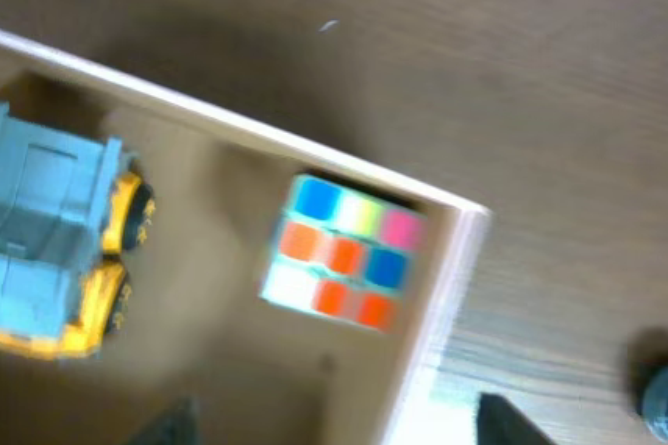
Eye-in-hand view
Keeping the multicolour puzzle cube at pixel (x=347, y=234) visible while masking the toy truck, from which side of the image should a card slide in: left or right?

left

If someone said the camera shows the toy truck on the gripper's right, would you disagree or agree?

disagree

